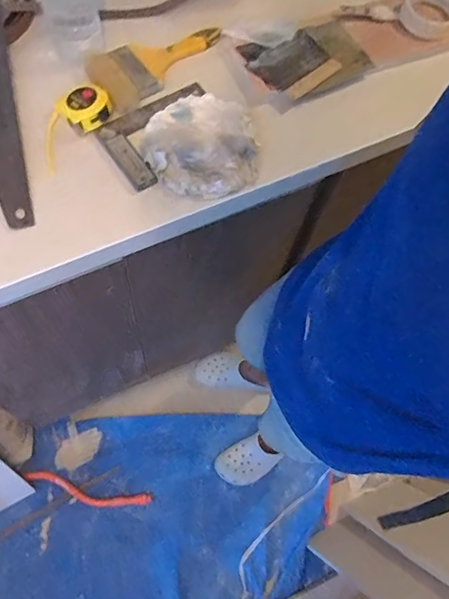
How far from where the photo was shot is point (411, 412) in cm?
44.6

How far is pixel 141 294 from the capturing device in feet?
3.100

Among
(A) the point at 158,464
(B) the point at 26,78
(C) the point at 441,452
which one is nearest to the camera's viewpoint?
(C) the point at 441,452

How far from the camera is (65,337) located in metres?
0.910

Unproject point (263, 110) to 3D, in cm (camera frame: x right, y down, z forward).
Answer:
(5.7, -28.6, 75.9)

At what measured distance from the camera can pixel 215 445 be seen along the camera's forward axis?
137.7 centimetres

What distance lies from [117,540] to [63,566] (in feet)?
0.528

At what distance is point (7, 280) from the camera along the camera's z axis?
596 mm

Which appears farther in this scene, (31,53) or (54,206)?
(31,53)

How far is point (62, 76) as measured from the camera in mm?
769

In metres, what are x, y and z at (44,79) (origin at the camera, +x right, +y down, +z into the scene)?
(-0.286, -0.343, 0.752)

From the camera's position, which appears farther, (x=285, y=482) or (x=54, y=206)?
(x=285, y=482)

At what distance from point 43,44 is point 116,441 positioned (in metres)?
1.013

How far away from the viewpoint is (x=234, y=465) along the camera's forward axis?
1324mm

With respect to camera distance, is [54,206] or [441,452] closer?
[441,452]

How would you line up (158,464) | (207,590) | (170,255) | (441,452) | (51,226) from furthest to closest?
(158,464)
(207,590)
(170,255)
(51,226)
(441,452)

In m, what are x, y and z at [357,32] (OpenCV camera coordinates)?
(0.214, -0.433, 0.835)

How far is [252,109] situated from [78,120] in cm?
26.4

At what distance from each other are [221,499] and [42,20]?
1202 mm

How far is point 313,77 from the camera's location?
30.51 inches

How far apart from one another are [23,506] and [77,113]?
1062 millimetres

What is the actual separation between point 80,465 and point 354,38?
1.194 m

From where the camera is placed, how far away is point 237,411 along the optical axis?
1438 millimetres
